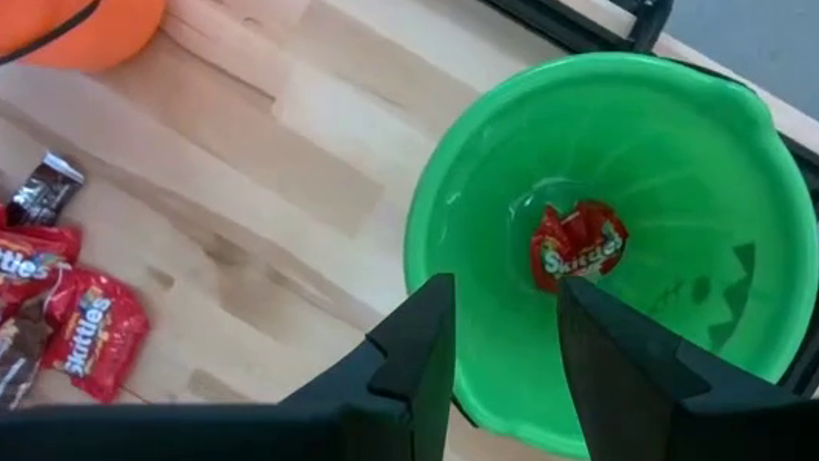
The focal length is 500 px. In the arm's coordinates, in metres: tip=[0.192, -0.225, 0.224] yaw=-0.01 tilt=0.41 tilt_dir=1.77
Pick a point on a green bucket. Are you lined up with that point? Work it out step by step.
Green bucket: pixel (621, 244)
Where the gripper would land: (518, 259)
Offset right in the picture: about 0.062 m
Offset up in the picture: about 0.011 m
Picture right, in the arm's axes = (cos(yaw), sin(yaw)) = (cos(-0.01), sin(-0.01)) = (1.000, -0.010)
Picture up, in the arm's axes = (-sin(yaw), cos(yaw)) = (0.010, 1.000)
Move = offset right * picture right + offset up * picture up = 0.062 * (1.000, -0.010) + 0.011 * (0.010, 1.000) = (0.062, 0.010) m
New position = tip + move = (0.192, -0.225) + (0.062, 0.010) = (0.254, -0.215) m
Length of the move = sqrt(0.062^2 + 0.010^2) = 0.063 m
Lined up (within 0.02 m)? 0.063 >= 0.02, so no
